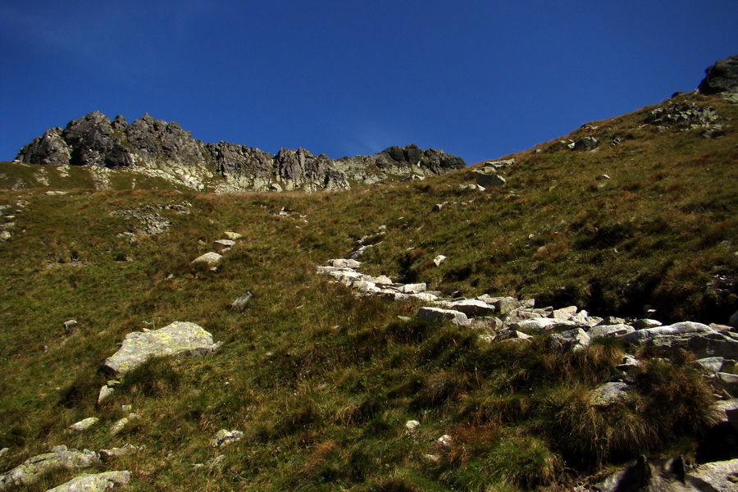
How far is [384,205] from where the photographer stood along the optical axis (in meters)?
29.4

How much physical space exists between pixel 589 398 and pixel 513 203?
56.8 ft

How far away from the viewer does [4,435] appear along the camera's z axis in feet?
26.2

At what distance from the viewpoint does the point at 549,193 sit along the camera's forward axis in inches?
850

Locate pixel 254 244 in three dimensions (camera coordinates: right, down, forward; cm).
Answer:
(-682, -7, 2178)

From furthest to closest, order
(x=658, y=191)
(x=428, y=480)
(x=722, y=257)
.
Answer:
(x=658, y=191), (x=722, y=257), (x=428, y=480)

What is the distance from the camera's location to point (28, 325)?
14195 mm

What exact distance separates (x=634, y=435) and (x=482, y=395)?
2.34 metres

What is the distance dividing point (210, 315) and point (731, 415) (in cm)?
1390

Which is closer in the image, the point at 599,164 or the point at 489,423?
the point at 489,423

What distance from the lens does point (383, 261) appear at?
62.2 ft

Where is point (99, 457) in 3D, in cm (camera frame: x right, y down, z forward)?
(-511, 400, 692)

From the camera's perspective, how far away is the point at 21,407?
9336 mm

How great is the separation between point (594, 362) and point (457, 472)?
3160 millimetres

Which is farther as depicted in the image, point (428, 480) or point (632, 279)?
point (632, 279)

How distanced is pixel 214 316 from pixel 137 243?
12.5 metres

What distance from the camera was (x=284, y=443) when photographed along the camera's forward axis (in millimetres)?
6758

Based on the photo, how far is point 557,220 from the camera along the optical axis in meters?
16.9

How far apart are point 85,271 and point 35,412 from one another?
38.5ft

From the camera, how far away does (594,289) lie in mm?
10547

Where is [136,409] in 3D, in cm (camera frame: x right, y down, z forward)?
(-544, 383, 855)

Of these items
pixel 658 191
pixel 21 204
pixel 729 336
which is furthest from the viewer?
pixel 21 204

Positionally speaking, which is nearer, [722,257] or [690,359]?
[690,359]
